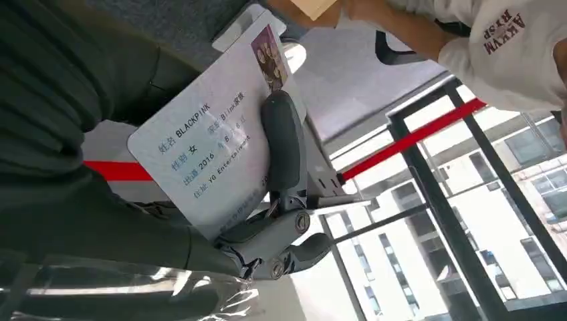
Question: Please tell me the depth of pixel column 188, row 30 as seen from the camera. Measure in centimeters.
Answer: around 129 centimeters

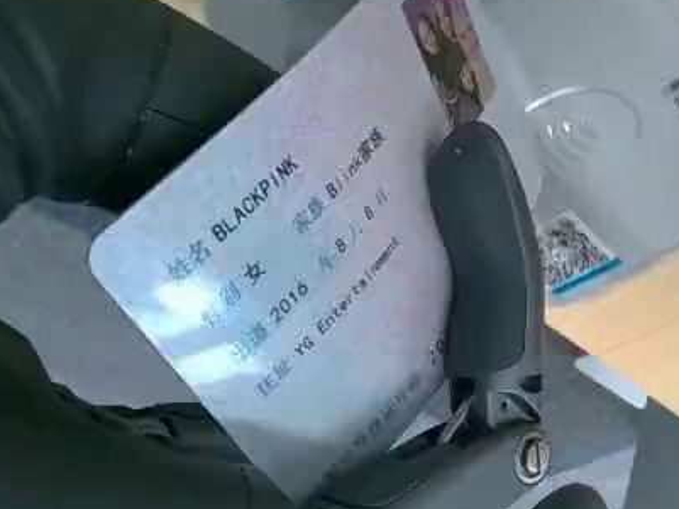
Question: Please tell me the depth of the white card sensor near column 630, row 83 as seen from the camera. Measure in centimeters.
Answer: around 14 centimeters

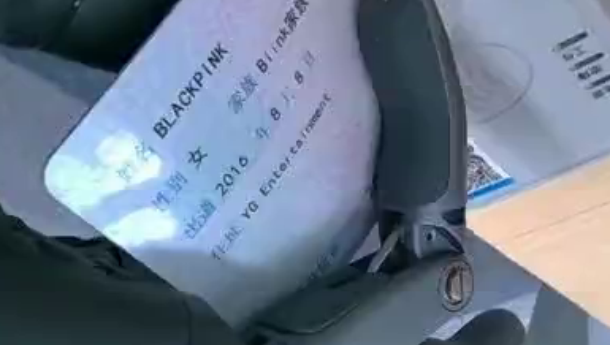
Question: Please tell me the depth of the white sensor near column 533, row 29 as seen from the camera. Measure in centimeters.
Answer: around 15 centimeters

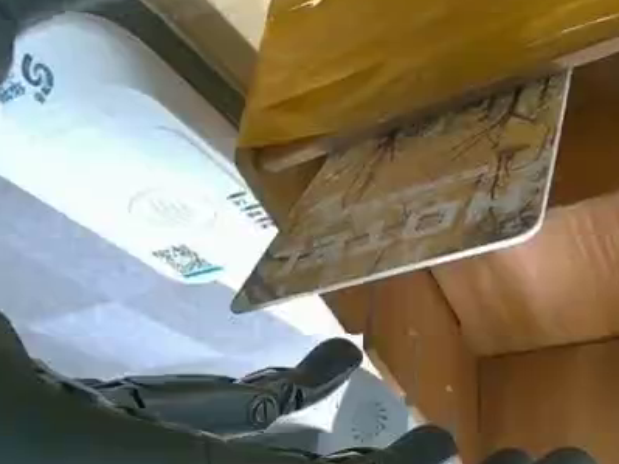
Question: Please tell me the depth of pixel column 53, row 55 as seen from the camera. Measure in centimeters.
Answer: around 20 centimeters

